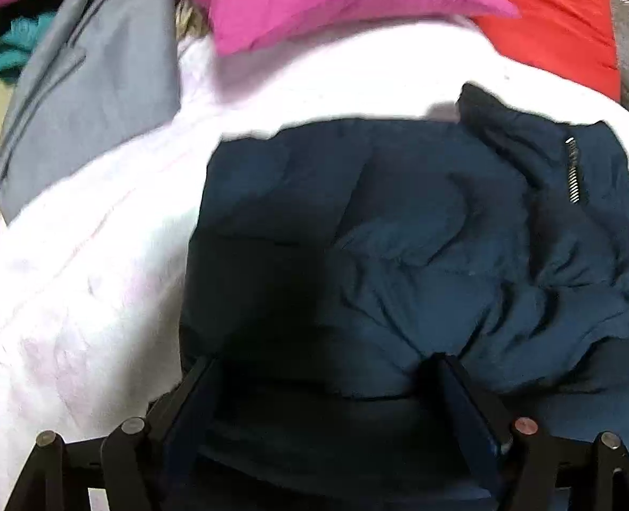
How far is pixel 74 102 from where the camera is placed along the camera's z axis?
0.882 feet

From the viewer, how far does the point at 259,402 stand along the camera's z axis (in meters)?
0.107

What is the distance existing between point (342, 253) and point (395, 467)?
8.2 centimetres

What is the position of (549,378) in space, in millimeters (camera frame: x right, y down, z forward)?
(91, 46, 96)

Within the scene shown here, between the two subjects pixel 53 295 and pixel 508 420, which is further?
pixel 53 295

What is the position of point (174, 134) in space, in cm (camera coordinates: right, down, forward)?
(-14.5, -12.6, 29.9)

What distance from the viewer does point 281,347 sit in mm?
108

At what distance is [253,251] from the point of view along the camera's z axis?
132 millimetres

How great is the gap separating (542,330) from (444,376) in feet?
0.150

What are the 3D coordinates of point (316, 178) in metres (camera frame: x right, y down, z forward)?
(0.001, -0.038, 0.158)

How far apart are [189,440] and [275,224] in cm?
9.2

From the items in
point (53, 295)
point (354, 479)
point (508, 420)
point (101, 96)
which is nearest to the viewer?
point (508, 420)

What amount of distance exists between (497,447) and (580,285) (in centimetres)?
8.8

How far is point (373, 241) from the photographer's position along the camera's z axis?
0.126 metres

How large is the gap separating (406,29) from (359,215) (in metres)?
0.337

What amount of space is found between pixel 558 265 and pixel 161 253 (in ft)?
0.711

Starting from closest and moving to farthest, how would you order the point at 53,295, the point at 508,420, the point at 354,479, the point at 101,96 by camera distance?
1. the point at 508,420
2. the point at 354,479
3. the point at 53,295
4. the point at 101,96

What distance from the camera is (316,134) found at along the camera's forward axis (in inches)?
8.07

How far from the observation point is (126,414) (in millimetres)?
135

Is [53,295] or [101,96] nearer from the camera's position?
[53,295]

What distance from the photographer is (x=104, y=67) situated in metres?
0.282

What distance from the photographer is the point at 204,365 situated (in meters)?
0.101
